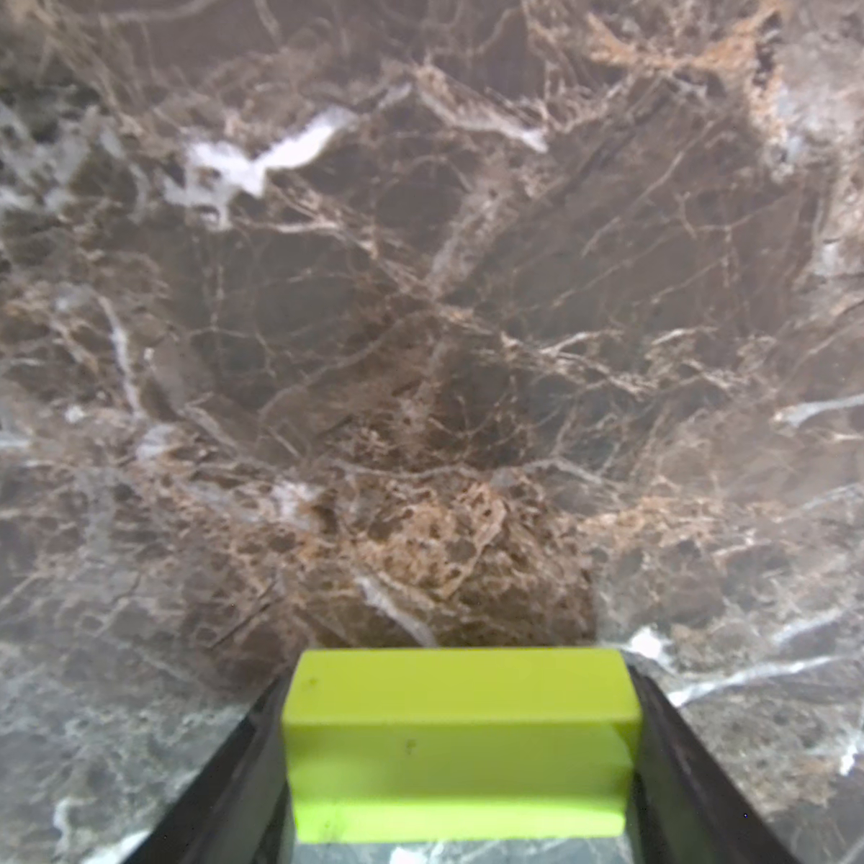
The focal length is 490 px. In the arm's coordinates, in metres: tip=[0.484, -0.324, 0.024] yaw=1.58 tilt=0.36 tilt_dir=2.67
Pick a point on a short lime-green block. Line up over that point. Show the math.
Short lime-green block: at (456, 748)
Where the gripper would land: (457, 705)
Gap right in the picture ≈ -0.003 m
Gap up in the picture ≈ 0.003 m
Picture right, in the arm's axes = (cos(yaw), sin(yaw)) = (cos(1.58), sin(1.58)) = (-0.009, 1.000)
Picture up, in the arm's axes = (-sin(yaw), cos(yaw)) = (-1.000, -0.009)
Move = gap right × picture right + gap up × picture up = -0.003 × (-0.009, 1.000) + 0.003 × (-1.000, -0.009) = (-0.003, -0.003) m
Goal = tip + move = (0.484, -0.324) + (-0.003, -0.003) = (0.481, -0.327) m
Length of the move = √((-0.003)² + (-0.003)²) = 0.004 m
Lined up before moving (within 0.02 m)? 0.004 < 0.02, so yes
